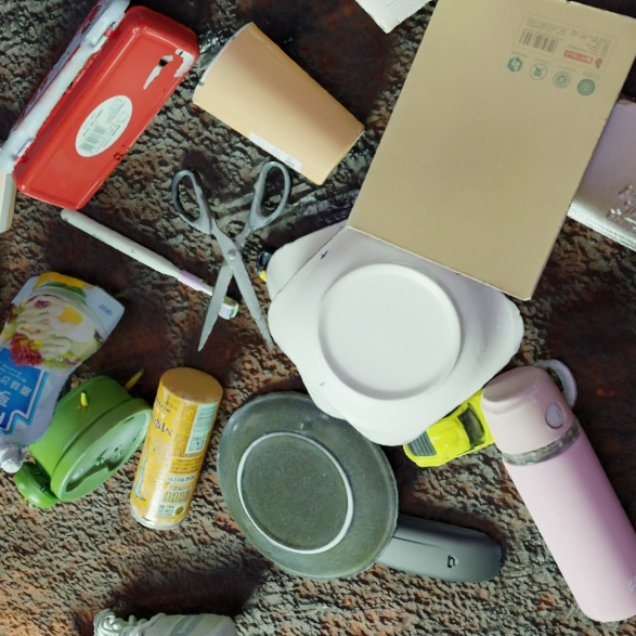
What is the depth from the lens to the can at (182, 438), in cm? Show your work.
Opposite edges: (196, 369), (151, 528)
Physical span parallel to the image plane ≈ 15.3 cm
Span in the image = √((196 − 151)² + (528 − 369)²) = 165 px
Focal length ≈ 990 px
Distance from the camera = focal length × physical span / span in the image = 990 × 15.3 / 165 = 91.8 cm
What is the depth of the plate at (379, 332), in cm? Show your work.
Opposite edges: (270, 259), (506, 365)
Physical span parallel to the image plane ≈ 20.0 cm
Span in the image = √((506 − 270)² + (365 − 259)²) = 259 px
Distance from the camera = focal length × physical span / span in the image = 990 × 20.0 / 259 = 76.4 cm
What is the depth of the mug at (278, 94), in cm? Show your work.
Opposite edges: (215, 56), (344, 157)
Physical span parallel to the image plane ≈ 12.9 cm
Span in the image = √((344 − 215)² + (157 − 56)²) = 164 px
Distance from the camera = focal length × physical span / span in the image = 990 × 12.9 / 164 = 77.9 cm
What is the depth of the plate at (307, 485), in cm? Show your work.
Opposite edges: (307, 395), (308, 578)
Physical span parallel to the image plane ≈ 16.2 cm
Span in the image = √((308 − 307)² + (578 − 395)²) = 183 px
Distance from the camera = focal length × physical span / span in the image = 990 × 16.2 / 183 = 87.6 cm
